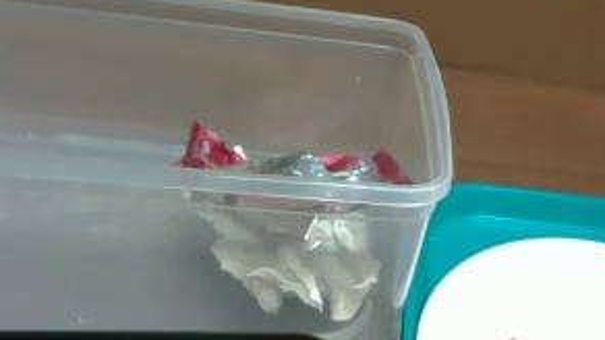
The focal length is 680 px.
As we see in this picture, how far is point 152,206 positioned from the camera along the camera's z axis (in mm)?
260

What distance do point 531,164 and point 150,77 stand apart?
0.872 ft

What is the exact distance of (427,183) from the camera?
0.252 meters

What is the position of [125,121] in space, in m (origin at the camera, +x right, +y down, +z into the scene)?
(-0.107, -0.031, 0.445)

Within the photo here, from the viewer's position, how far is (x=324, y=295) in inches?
11.27

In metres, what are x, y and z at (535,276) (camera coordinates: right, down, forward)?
(0.118, 0.054, 0.327)

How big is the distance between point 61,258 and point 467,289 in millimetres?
176

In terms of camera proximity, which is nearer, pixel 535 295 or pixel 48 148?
pixel 535 295

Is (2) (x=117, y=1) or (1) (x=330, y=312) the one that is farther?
(2) (x=117, y=1)

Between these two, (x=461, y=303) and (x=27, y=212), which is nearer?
(x=27, y=212)

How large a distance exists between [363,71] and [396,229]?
169 millimetres

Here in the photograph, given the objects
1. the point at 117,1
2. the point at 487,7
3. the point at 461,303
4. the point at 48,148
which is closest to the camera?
the point at 461,303

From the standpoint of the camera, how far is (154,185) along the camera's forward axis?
247mm

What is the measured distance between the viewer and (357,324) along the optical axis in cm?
29.4

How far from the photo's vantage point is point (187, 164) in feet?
1.148

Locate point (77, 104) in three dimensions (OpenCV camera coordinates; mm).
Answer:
(-133, -40, 441)

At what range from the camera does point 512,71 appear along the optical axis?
0.604 metres

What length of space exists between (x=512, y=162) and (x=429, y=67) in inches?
6.60

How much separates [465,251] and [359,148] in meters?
0.100

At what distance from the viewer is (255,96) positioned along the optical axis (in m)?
0.427

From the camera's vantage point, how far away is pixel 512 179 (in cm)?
45.6

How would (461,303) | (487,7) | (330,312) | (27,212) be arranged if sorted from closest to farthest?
(27,212), (330,312), (461,303), (487,7)

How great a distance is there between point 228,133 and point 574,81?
13.58 inches
